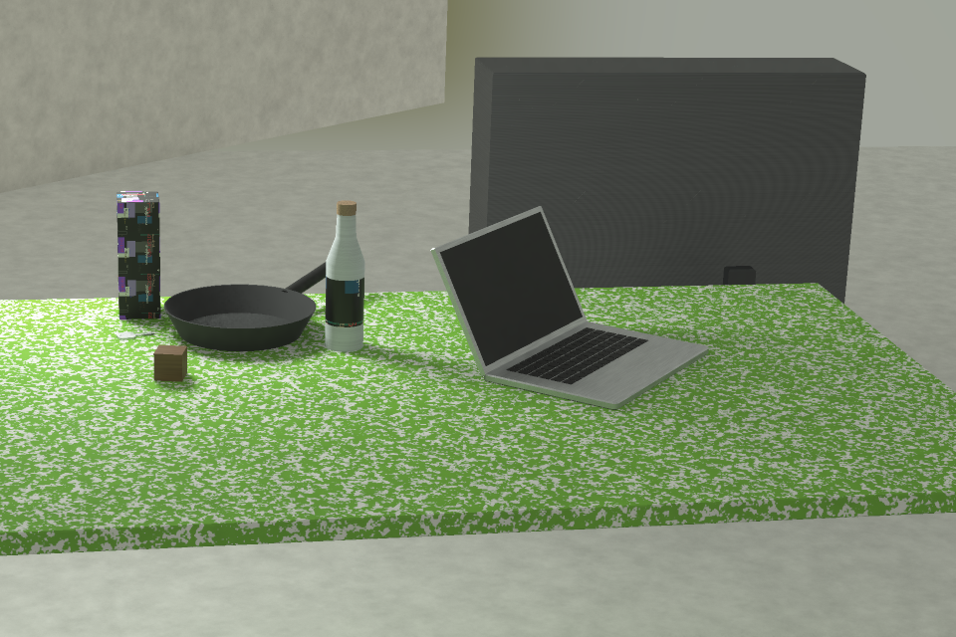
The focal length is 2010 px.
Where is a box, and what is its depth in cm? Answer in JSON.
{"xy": [138, 255], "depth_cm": 321.7}
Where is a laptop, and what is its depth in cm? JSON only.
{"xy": [546, 320], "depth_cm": 319.1}
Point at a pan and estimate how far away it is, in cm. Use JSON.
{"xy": [244, 315], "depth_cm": 327.9}
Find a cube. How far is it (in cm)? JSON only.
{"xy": [170, 363], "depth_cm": 295.8}
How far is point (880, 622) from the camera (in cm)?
396.6
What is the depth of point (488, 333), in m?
3.052
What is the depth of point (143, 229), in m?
3.206
